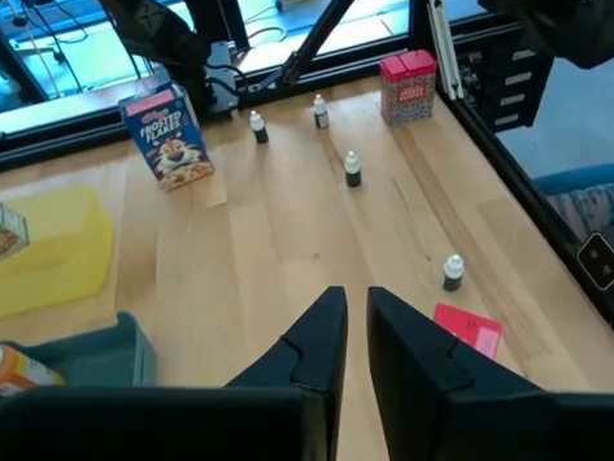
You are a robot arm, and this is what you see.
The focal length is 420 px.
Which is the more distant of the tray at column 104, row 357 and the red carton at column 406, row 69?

The red carton.

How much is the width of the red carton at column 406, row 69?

2.8 in.

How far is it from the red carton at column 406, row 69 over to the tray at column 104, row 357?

19.0 in.

